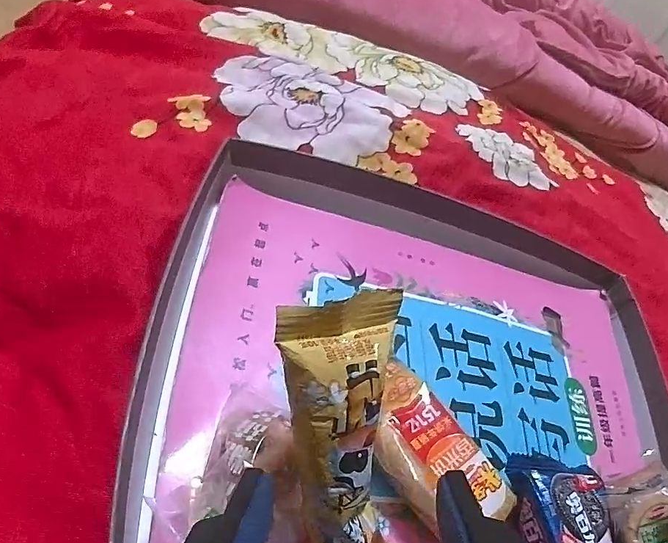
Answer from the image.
Say which is more distant from the camera: pixel [267, 415] or pixel [37, 310].
Answer:
Pixel [37, 310] is further away.
What's the spatial distance between pixel [37, 310] and pixel [210, 541]?
Answer:
The distance is about 5.9 in.
How far is pixel [366, 302] from me, looking through this camera?
Answer:
Roughly 4.9 in from the viewpoint.
What distance is there between pixel [11, 182] and pixel [366, 302]?
Answer:
roughly 8.5 in
Distance from camera: which is greater, pixel [579, 123] or pixel [11, 182]?
Answer:
My answer is pixel [579, 123].
